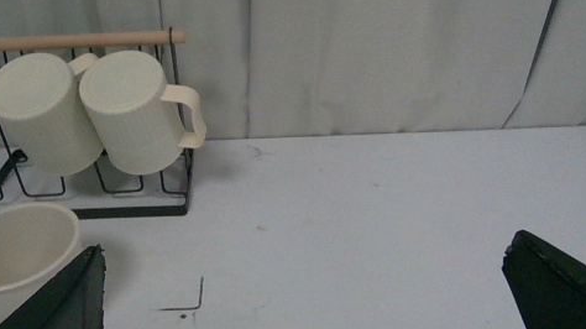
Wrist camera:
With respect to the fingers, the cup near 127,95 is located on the left.
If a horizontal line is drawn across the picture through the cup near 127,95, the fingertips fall below it.
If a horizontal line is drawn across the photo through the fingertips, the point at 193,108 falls above it.
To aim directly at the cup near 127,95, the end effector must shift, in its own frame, down.
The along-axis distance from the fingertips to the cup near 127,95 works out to 11.8 in.
